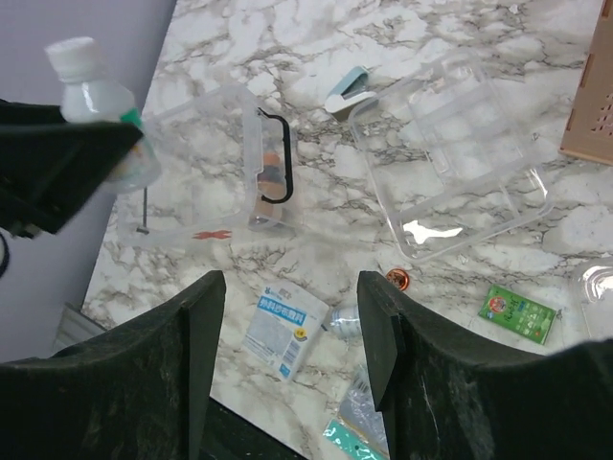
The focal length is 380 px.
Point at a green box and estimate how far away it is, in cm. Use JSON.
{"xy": [520, 315], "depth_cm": 34.2}
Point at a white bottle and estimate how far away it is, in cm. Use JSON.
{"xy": [94, 98], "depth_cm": 23.7}
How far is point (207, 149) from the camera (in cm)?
60.0
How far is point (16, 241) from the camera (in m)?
0.616
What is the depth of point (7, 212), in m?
0.225
